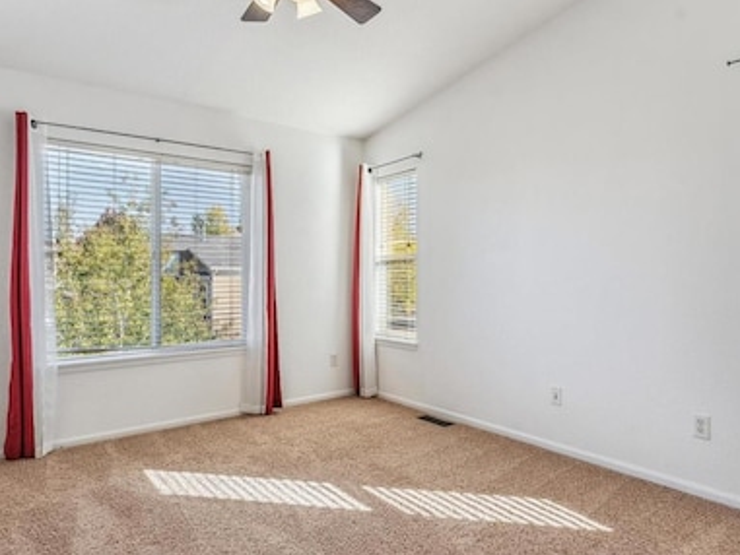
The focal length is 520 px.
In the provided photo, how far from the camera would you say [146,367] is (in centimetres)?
403

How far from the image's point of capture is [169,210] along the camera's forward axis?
4.18m

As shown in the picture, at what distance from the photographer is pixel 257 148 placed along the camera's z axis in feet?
15.1

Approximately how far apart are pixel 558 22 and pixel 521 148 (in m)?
0.85

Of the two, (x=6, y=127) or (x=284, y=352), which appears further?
(x=284, y=352)

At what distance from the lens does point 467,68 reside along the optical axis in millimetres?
4174

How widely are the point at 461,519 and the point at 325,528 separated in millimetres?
673

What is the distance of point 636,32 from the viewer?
3.16 m

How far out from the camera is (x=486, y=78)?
4.08 meters

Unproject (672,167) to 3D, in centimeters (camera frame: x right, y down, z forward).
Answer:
(172, -62, 297)

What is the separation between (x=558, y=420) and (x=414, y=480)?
3.75 feet

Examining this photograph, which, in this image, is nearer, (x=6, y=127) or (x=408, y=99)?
(x=6, y=127)

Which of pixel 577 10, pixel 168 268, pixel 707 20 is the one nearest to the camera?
pixel 707 20

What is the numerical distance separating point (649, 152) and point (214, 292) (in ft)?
11.1

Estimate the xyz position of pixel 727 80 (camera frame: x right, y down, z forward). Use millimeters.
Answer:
(1886, -1038, 2767)

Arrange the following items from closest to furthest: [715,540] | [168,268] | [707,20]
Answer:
[715,540] → [707,20] → [168,268]

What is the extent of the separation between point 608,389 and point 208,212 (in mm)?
3312

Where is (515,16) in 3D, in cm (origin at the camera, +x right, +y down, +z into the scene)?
(99, -177, 357)

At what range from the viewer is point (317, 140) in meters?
5.00

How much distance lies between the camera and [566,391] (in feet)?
11.4

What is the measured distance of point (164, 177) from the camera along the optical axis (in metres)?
4.15

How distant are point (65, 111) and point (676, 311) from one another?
4.17 m

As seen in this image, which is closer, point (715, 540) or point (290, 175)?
point (715, 540)
